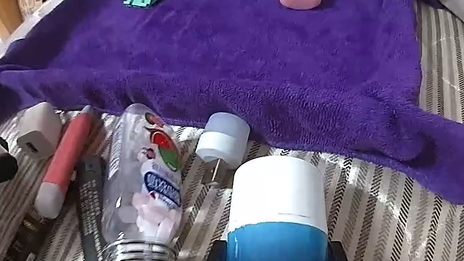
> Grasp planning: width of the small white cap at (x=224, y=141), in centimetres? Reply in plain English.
Width-wise, the small white cap at (x=224, y=141) comes in at 2.2 centimetres.
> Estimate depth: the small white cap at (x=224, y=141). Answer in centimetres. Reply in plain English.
Along the camera's viewing axis, the small white cap at (x=224, y=141) is 14.7 centimetres out.
